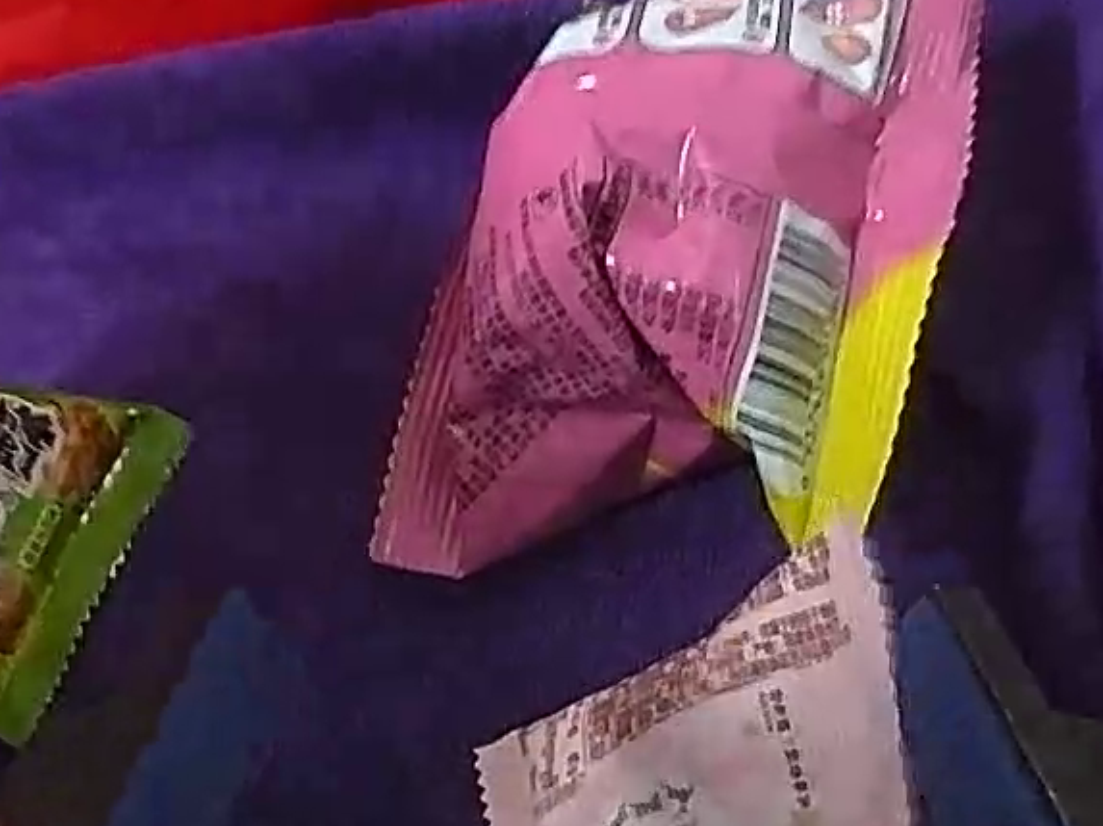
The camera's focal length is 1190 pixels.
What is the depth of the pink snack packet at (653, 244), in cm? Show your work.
True size ≈ 6.6 cm
Edges: (477, 196), (923, 318)
Size in the image = √((923 − 477)² + (318 − 196)²) = 462 px
Depth = focal length × true size / size in the image = 1190 × 6.6 / 462 = 17.0 cm
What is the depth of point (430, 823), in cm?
16.7
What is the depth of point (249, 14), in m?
0.27
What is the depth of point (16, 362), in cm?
25.9
